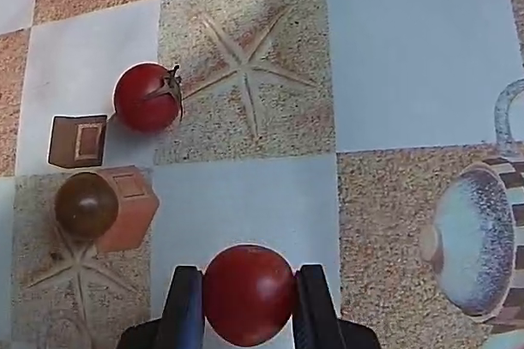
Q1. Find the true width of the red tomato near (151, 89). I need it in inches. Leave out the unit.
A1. 0.9

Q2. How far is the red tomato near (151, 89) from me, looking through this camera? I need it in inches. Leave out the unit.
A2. 6.5

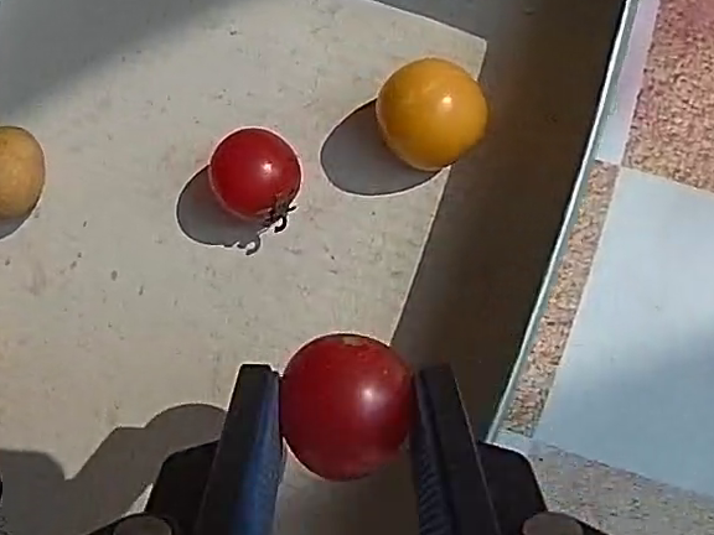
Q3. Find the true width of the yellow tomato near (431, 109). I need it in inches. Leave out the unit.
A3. 1.0

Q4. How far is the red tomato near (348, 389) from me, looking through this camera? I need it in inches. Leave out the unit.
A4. 4.5

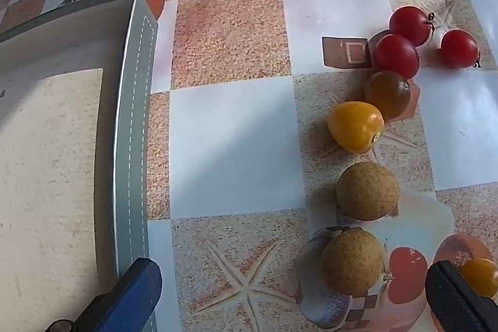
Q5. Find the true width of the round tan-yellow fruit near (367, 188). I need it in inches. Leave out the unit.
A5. 1.0

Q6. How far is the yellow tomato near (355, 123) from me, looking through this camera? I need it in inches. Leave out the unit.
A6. 5.1

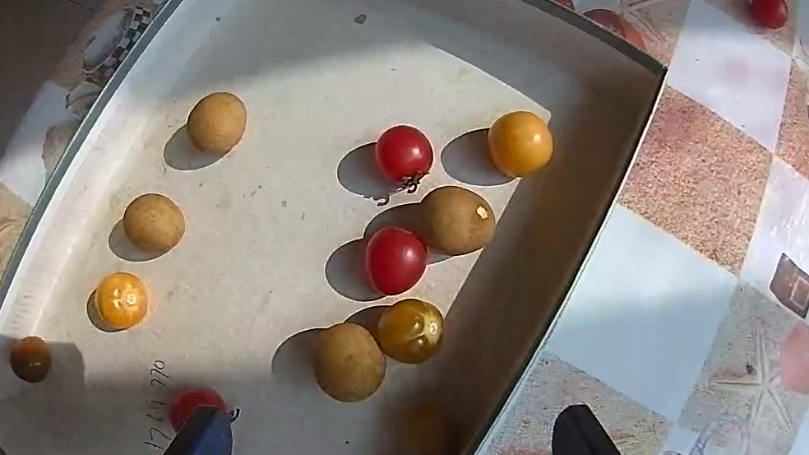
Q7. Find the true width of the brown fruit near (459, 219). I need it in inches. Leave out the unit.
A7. 1.0

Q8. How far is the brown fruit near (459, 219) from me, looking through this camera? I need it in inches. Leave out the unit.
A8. 6.7

